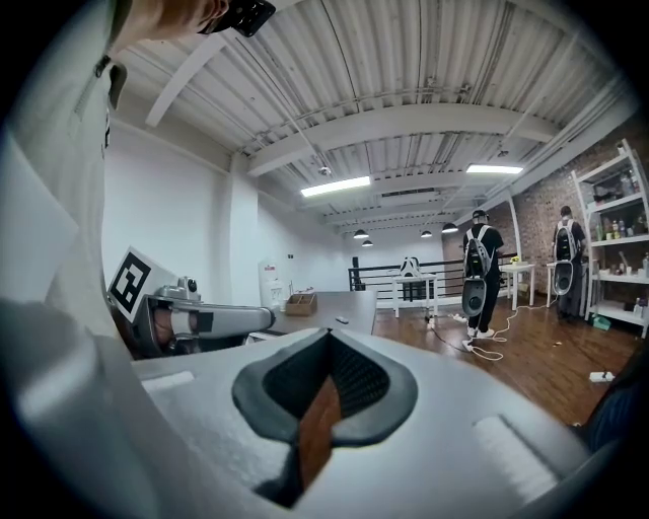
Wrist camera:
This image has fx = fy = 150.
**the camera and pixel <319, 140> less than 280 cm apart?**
Yes.

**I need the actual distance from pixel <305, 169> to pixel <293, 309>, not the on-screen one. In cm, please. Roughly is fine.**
264 cm.

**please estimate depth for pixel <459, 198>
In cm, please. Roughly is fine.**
350 cm.

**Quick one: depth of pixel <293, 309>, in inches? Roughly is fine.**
39 in.

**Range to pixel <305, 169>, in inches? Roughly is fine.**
106 in.

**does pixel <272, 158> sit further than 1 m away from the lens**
Yes.

